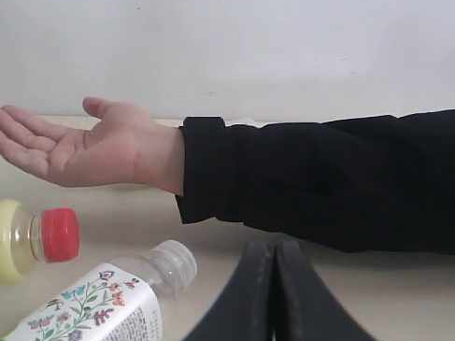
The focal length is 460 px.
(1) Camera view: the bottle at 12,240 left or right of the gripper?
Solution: left
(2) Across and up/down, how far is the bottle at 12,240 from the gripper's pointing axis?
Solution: 17.7 cm left, 9.9 cm down
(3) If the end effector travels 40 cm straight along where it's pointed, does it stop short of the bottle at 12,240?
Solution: no
